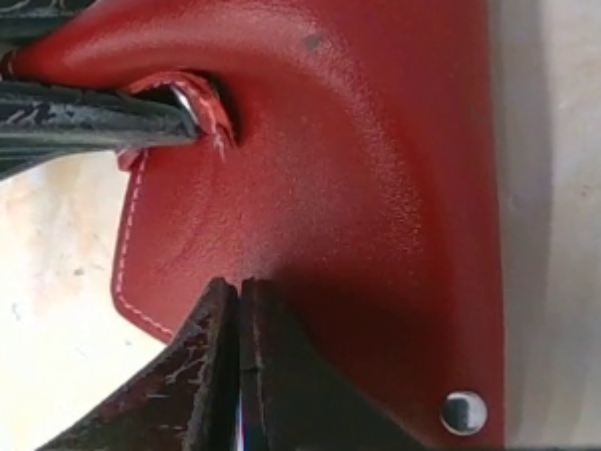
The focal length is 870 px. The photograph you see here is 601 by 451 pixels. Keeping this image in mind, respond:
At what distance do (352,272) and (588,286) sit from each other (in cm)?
3.6

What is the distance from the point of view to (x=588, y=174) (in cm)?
13.3

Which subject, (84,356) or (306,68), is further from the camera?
(84,356)

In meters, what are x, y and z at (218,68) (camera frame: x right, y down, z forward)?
(-0.013, -0.026, 0.139)

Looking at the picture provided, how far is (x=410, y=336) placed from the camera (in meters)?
0.133

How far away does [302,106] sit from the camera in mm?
135

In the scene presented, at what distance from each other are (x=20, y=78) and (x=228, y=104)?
0.035 meters

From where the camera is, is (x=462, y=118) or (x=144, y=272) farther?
(x=144, y=272)

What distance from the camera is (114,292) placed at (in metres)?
0.174

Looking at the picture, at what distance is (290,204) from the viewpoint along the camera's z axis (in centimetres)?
14.1

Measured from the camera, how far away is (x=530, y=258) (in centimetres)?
14.0

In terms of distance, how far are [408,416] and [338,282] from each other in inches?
0.90

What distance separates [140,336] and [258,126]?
0.075m

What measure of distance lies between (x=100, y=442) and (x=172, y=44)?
7.5 centimetres

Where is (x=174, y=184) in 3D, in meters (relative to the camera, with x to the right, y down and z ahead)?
(-0.023, -0.008, 0.157)

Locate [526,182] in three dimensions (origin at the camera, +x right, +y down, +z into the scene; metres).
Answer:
(0.036, -0.007, 0.139)

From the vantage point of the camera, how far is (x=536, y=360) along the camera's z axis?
0.461 ft

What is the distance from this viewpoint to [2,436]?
232mm

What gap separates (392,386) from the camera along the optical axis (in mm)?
135

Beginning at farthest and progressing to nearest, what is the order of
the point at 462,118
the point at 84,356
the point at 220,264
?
1. the point at 84,356
2. the point at 220,264
3. the point at 462,118

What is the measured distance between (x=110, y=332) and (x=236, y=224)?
0.069 metres

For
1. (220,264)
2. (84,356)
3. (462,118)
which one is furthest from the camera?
(84,356)

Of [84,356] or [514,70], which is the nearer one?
[514,70]
